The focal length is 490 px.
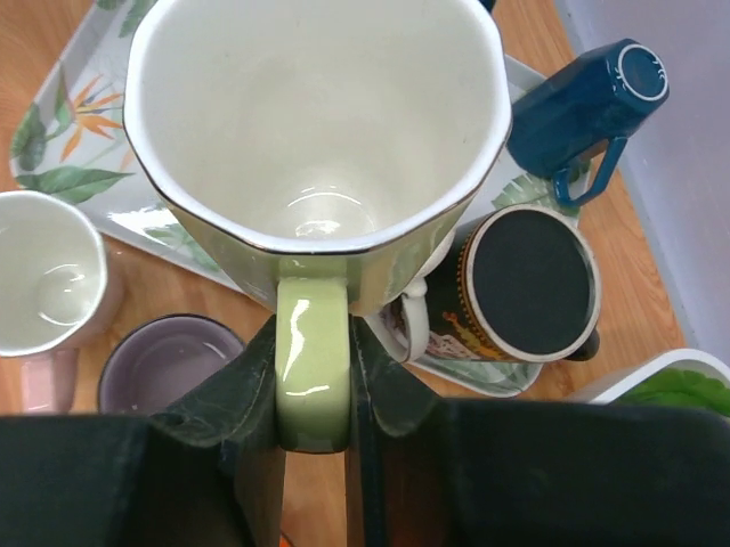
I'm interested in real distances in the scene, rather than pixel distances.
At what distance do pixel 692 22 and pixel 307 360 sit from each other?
20.32 inches

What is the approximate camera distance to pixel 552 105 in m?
0.423

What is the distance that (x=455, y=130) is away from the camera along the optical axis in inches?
5.09

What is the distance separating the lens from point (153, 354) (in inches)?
10.83

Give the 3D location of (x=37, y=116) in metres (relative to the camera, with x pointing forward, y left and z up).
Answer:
(0.328, 0.237, 0.113)

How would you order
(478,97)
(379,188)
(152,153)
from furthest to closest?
1. (379,188)
2. (478,97)
3. (152,153)

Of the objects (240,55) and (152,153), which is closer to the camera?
(152,153)

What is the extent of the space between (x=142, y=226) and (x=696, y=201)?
0.500 m

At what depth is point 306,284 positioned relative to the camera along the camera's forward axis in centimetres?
11.0

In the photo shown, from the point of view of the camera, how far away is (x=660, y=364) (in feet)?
1.278

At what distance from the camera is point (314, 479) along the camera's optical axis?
0.367 meters

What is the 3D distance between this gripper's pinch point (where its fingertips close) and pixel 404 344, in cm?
23.8

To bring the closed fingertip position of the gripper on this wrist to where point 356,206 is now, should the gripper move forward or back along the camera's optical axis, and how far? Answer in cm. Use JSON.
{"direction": "forward", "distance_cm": 3.4}

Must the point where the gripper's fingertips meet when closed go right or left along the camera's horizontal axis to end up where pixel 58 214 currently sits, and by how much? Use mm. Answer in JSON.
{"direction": "left", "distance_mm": 141}

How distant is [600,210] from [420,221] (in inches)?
18.29

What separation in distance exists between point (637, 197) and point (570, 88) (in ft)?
0.614

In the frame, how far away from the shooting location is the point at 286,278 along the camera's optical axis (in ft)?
0.360

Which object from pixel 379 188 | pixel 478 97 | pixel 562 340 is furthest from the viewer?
pixel 562 340

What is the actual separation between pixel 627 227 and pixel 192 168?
0.495 metres

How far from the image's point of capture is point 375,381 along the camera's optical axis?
0.095 metres

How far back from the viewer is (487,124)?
0.111 metres

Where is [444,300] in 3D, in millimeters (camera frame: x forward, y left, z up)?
(325, -50, -17)

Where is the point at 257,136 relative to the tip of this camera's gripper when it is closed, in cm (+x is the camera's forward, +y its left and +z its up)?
(0.2, 1.3, 6.0)

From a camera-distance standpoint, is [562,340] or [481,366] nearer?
[562,340]

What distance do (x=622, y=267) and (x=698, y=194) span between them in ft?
0.306

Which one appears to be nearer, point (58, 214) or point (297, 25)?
point (297, 25)

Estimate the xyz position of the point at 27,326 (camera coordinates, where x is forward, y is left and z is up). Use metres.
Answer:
(0.250, 0.185, -0.029)
